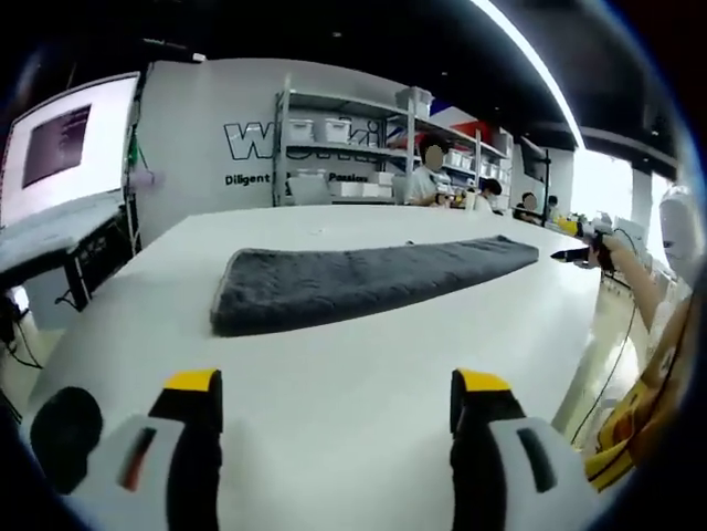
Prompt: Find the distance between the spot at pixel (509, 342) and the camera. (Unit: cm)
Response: approximately 19 centimetres

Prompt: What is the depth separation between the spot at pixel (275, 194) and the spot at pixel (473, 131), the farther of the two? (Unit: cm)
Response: approximately 114 centimetres

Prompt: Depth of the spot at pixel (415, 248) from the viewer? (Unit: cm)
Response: approximately 43 centimetres

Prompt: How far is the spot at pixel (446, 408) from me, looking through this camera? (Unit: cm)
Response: approximately 13 centimetres

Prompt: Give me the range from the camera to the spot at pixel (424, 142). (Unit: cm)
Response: approximately 163 centimetres

